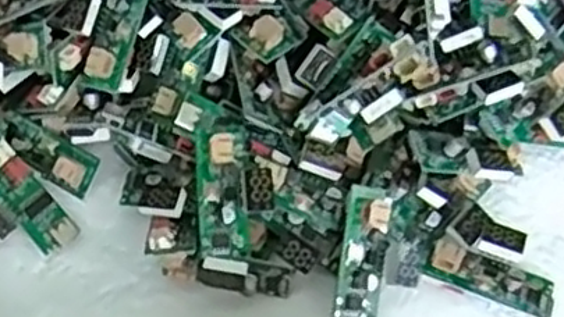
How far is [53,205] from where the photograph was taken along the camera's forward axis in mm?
270

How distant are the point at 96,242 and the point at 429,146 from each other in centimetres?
10.6

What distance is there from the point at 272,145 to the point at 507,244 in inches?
2.94

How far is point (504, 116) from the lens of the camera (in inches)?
10.89

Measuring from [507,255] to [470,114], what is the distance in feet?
0.15

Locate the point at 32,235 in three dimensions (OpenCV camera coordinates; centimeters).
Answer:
(-7.6, 2.4, 26.4)

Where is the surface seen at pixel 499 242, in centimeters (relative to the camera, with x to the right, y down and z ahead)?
(6.2, 2.4, 26.1)

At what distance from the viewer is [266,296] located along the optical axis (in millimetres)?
263

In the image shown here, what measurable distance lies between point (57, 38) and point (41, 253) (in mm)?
67

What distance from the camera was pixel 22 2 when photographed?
0.27 meters

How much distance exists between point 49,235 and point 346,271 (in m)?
0.09

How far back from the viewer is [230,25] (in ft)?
0.87

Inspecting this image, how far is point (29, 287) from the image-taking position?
264 mm

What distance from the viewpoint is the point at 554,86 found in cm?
28.4

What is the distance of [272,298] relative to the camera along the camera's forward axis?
10.35 inches

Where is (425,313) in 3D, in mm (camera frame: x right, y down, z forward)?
(42, 45, 262)

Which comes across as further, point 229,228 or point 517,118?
point 517,118

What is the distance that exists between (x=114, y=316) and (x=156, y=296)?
0.01 meters

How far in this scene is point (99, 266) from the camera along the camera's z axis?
267mm
